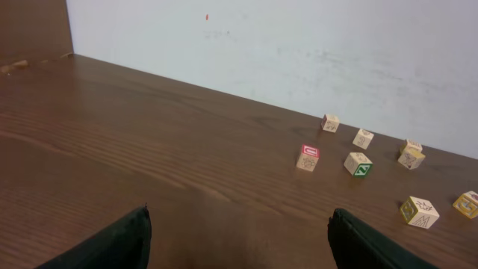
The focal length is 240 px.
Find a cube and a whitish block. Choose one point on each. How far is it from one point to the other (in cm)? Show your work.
Cube: pixel (419, 212), depth: about 33.8 cm
Whitish block: pixel (308, 160), depth: about 40.8 cm
Difference in the image plane: about 15.3 cm
Depth difference = 40.8 - 33.8 = 7.0 cm
Total distance = sqrt(difference in the image plane^2 + depth difference^2) = sqrt(15.3^2 + 7.0^2) = 16.8 cm
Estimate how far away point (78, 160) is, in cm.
33.5
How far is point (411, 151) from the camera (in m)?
0.488
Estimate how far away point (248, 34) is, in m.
0.546
